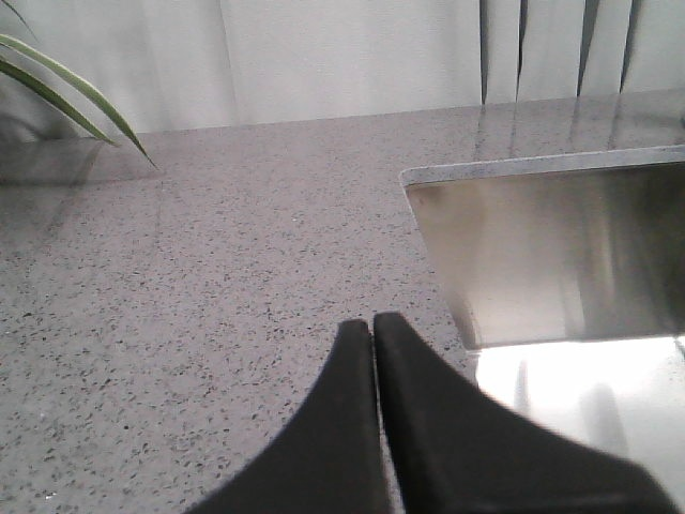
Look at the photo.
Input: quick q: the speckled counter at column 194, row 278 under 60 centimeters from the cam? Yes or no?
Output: yes
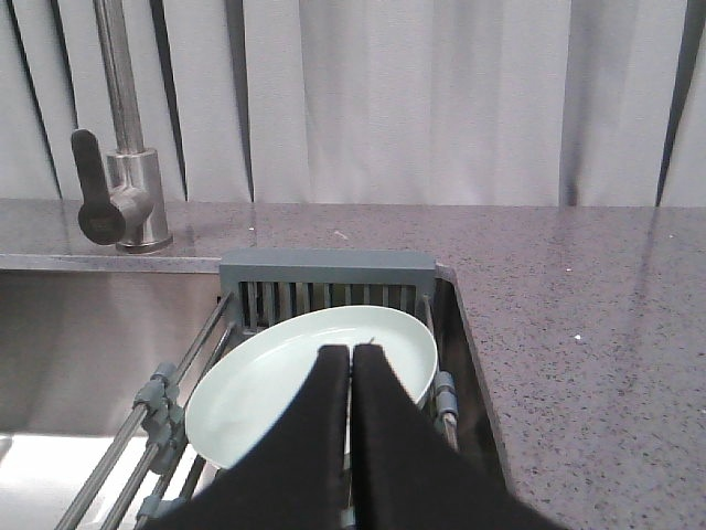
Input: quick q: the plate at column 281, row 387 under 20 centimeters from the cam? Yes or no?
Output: no
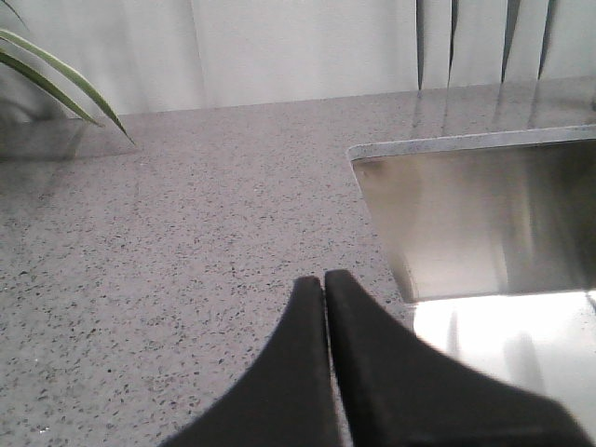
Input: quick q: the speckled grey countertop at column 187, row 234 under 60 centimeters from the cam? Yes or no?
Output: yes
